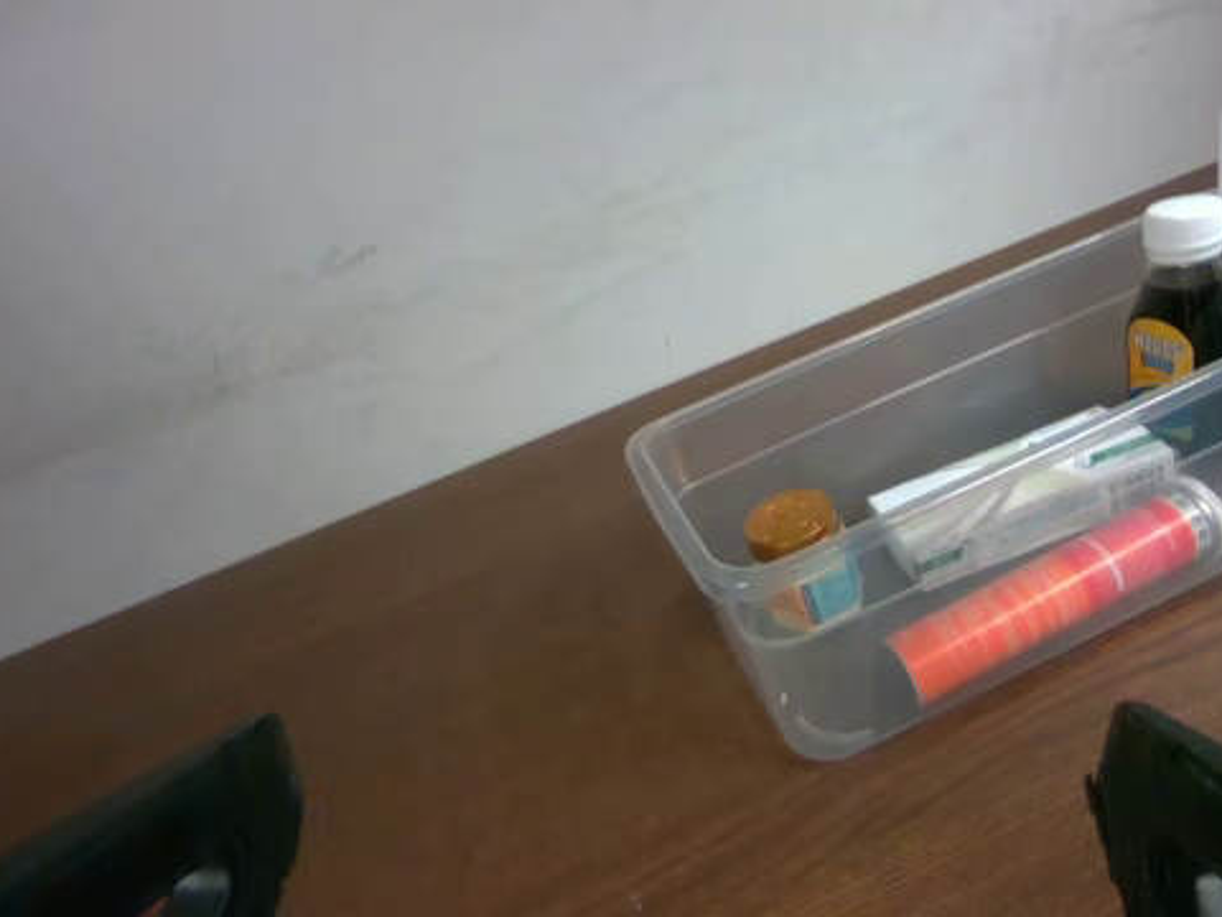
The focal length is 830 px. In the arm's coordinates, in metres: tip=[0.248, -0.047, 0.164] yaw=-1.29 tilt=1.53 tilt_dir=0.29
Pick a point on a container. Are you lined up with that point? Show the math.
Container: pixel (938, 385)
Going straight down, the gripper lands: below the image
Gap right in the image: about 0.083 m
Gap up in the image: about 0.292 m
Image right, in the arm's axes = (cos(yaw), sin(yaw)) = (cos(-1.29), sin(-1.29)) = (0.277, -0.961)
Image up, in the arm's axes = (-sin(yaw), cos(yaw)) = (0.961, 0.277)
Move = gap right * image right + gap up * image up = 0.083 * (0.277, -0.961) + 0.292 * (0.961, 0.277) = (0.304, 0.001) m
Goal = tip + move = (0.248, -0.047) + (0.304, 0.001) = (0.552, -0.046) m
Distance to move = sqrt(0.304^2 + 0.001^2) = 0.304 m
Lined up (within 0.02 m)? 0.304 >= 0.02, so no
